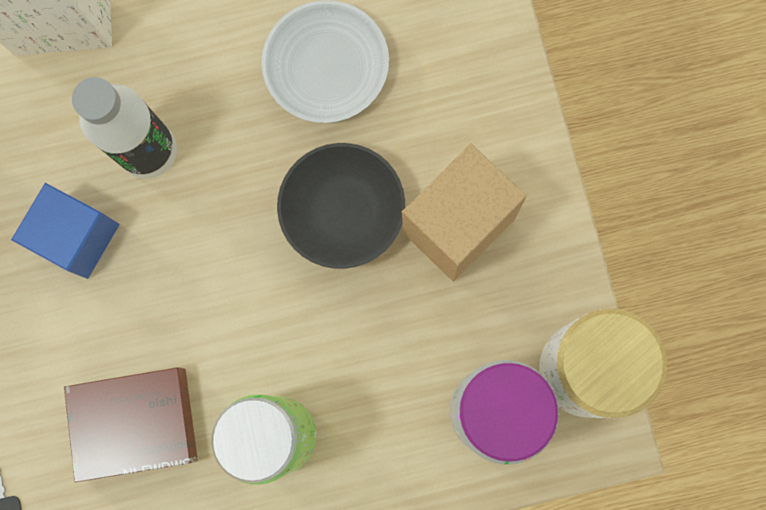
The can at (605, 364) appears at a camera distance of 68.3 centimeters.
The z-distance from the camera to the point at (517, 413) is 64.7 centimeters.
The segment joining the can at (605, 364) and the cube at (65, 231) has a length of 40.9 centimeters.
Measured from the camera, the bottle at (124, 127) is 71.8 centimeters away.
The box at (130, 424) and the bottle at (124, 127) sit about 22.4 centimeters from each other.
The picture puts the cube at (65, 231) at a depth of 77.0 centimeters.
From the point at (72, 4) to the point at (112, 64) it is 9.3 centimeters.
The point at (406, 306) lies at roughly 80.4 centimeters from the camera.
